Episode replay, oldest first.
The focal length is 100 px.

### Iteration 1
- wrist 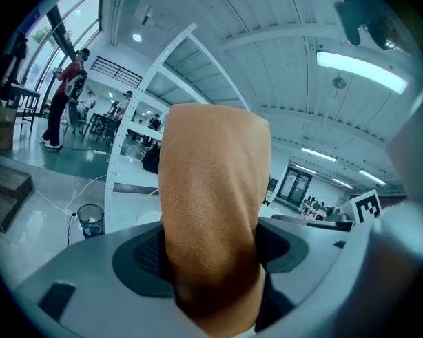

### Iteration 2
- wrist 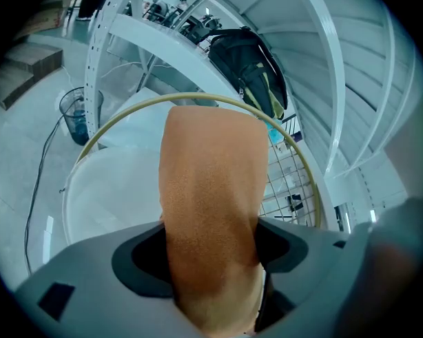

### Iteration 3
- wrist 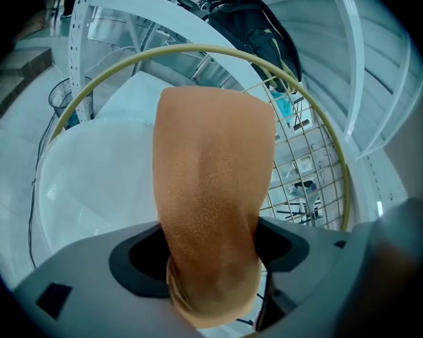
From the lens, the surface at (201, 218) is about 0.08 m away.
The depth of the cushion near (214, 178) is 0.08 m.
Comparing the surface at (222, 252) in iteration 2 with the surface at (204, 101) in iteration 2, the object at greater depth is the surface at (204, 101) in iteration 2.
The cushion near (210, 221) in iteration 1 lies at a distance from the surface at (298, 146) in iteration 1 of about 4.28 m.
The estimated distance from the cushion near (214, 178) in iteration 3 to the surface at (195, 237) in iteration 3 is 0.05 m.
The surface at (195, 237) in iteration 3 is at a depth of 0.08 m.
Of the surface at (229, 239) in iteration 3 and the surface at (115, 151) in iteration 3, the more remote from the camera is the surface at (115, 151) in iteration 3.
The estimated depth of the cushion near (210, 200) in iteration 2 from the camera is 0.09 m.
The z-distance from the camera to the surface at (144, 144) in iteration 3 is 0.14 m.
